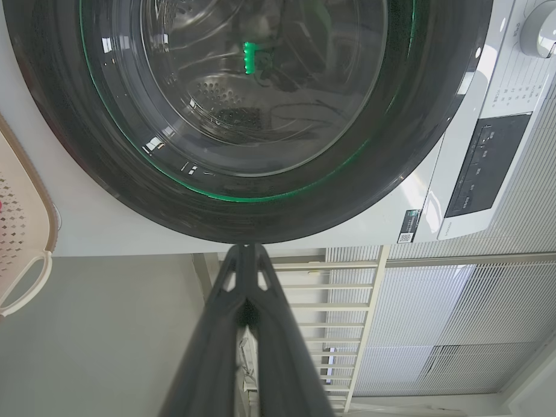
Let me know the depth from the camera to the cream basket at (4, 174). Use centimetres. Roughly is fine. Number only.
35
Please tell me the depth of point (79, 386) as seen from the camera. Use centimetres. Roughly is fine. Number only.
60
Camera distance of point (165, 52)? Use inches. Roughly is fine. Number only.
13
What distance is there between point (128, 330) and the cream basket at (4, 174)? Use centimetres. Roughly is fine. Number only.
64
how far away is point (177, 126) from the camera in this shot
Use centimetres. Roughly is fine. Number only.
37
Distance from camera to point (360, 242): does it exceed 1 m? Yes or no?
No
